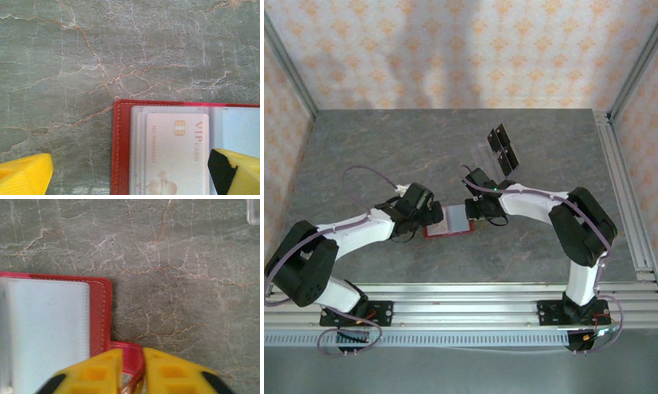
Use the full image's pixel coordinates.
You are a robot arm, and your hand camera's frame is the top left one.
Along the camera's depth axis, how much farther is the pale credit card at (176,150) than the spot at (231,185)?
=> Around 0.060 m.
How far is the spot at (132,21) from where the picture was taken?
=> Around 0.131 m.
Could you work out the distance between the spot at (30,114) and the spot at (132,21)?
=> Around 0.106 m.
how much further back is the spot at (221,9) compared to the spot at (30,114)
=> Around 0.041 m.
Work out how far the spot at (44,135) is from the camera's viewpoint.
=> Around 0.112 m.
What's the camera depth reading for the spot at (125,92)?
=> Around 0.127 m.
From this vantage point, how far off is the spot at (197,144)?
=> Around 0.138 m.
